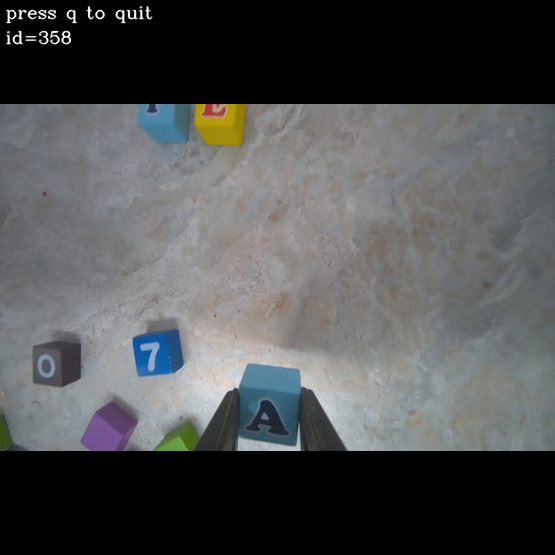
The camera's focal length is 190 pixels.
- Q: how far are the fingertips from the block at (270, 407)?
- Around 12mm.
